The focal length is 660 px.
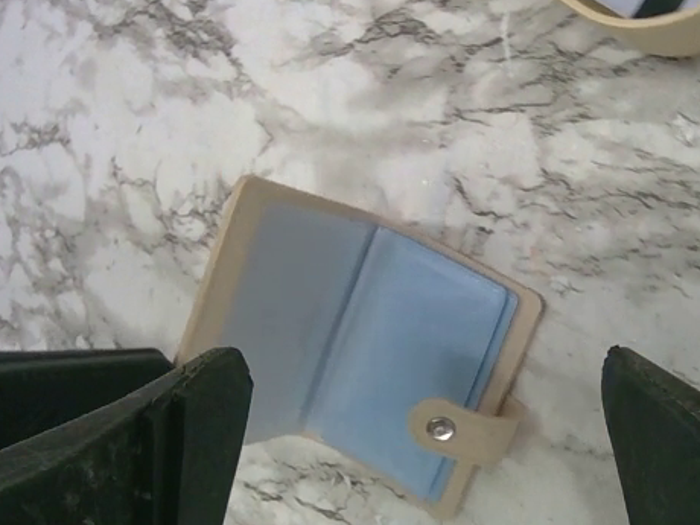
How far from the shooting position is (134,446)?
10.1 centimetres

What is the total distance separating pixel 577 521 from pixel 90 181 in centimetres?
38.9

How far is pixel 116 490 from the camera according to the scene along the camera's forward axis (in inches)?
3.77

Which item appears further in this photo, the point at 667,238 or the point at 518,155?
the point at 518,155

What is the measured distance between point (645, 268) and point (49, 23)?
1.571 feet

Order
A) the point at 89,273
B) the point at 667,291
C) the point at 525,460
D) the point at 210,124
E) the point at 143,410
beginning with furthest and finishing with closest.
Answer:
the point at 89,273 → the point at 210,124 → the point at 525,460 → the point at 667,291 → the point at 143,410

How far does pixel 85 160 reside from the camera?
19.09 inches

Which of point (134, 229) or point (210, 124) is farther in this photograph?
point (134, 229)

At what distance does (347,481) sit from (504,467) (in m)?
0.09

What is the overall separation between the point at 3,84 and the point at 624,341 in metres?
0.55

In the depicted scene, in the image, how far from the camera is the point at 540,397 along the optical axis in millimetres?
241

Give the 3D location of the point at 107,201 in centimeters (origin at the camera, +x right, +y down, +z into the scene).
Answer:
(-15.8, -4.0, 46.3)

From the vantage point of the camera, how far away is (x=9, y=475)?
0.09 meters

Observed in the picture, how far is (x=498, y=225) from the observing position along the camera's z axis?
0.26m

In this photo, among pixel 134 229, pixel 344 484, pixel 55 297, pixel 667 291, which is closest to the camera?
pixel 667 291

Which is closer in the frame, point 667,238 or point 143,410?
point 143,410

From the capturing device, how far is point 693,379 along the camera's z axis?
7.94 inches

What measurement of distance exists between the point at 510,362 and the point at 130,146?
0.985ft

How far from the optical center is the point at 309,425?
0.30 meters

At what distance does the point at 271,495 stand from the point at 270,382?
0.349 ft

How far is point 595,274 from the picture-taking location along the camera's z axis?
0.23 metres

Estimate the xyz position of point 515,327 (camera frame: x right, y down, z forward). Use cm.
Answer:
(6.3, 2.5, 24.6)

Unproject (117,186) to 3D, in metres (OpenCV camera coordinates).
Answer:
(-0.148, -0.049, 0.455)
